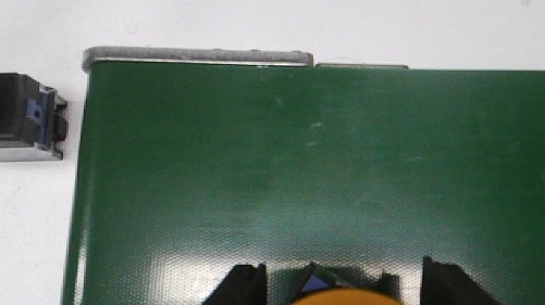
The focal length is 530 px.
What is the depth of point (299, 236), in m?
0.174
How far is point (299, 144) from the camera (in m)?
0.180
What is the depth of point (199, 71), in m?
0.184
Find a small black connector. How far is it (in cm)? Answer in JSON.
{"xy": [25, 121], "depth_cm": 22.2}
